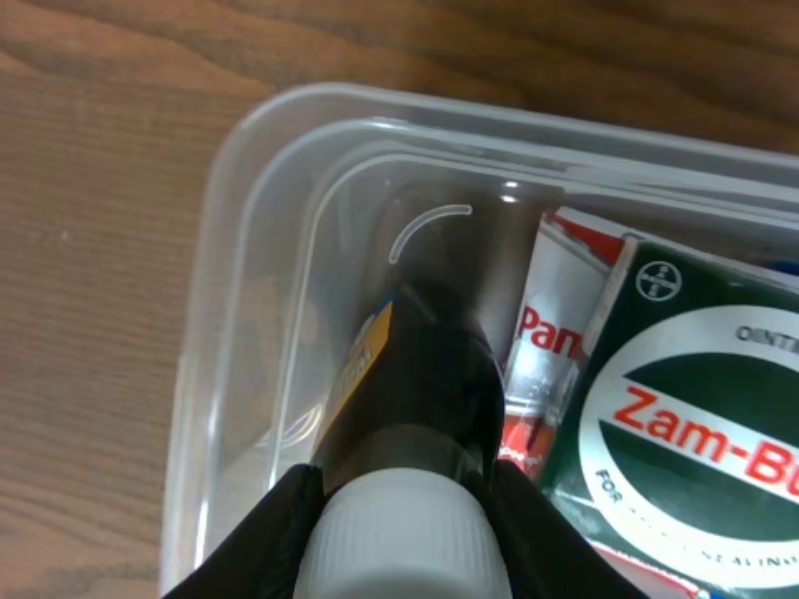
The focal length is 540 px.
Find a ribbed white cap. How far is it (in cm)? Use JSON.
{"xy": [403, 543], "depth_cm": 7.0}
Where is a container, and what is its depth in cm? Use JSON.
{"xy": [343, 152], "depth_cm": 16.9}
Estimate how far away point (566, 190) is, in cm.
16.2
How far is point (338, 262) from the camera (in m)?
0.178
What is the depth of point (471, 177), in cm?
16.5
